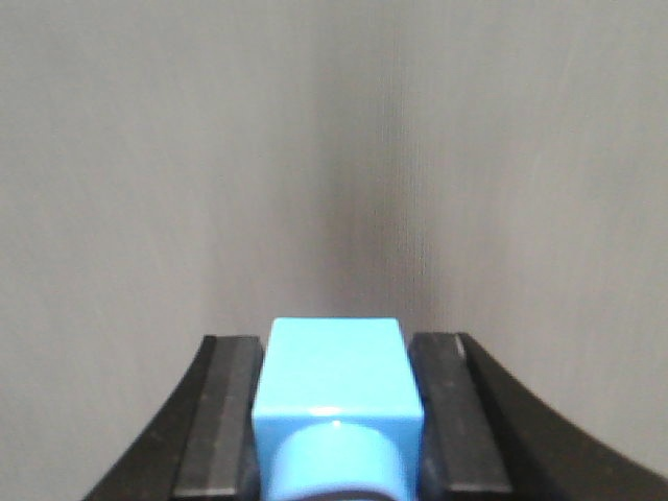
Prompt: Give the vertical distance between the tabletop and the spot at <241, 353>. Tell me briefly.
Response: The spot at <241, 353> is 19.5 centimeters above the tabletop.

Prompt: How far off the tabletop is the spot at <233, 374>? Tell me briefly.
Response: The spot at <233, 374> is 20.1 centimeters above the tabletop.

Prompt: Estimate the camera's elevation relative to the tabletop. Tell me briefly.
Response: The camera is 29.8 centimeters above the tabletop.

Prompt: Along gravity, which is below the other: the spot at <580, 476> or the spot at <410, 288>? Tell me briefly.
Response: The one that's lower is the spot at <410, 288>.

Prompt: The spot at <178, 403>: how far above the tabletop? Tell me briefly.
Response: Measured up from the tabletop, the spot at <178, 403> is at 20.7 centimeters.

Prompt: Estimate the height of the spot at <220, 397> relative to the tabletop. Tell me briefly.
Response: Relative to the tabletop, the height of the spot at <220, 397> is 20.6 centimeters.

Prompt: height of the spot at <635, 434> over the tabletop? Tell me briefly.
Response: The spot at <635, 434> is 0.0 centimeters above the tabletop.

